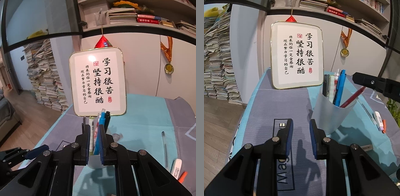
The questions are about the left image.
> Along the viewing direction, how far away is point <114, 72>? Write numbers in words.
Thirty-one centimetres
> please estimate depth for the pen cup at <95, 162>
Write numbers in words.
Fifteen centimetres
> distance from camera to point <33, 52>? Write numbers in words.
Ninety-one centimetres
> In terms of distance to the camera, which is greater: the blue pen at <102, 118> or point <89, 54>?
Point <89, 54>
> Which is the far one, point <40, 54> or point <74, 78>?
Point <40, 54>
